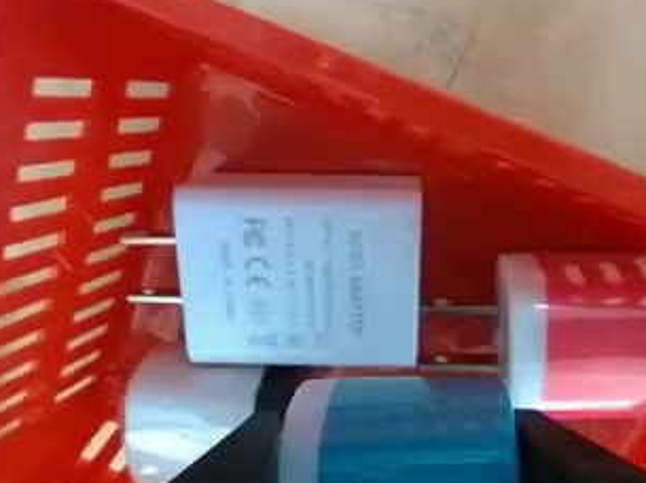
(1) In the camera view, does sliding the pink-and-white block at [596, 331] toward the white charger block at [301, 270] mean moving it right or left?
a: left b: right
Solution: a: left
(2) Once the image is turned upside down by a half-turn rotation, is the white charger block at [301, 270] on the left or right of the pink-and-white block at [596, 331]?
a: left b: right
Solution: b: right
